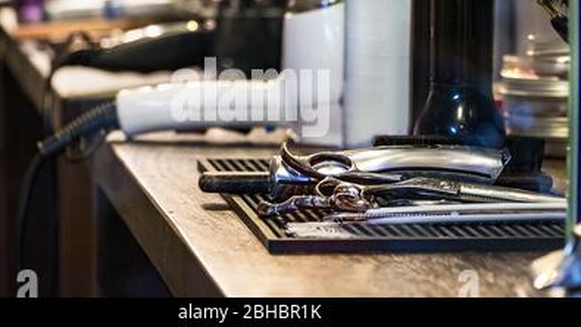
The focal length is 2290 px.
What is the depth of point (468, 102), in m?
1.647
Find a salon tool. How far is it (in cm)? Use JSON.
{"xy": [359, 170], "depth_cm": 149.5}
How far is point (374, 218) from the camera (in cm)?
143.4
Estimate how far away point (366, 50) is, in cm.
175.8
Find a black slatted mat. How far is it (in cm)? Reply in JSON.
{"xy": [381, 233], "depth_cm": 141.2}
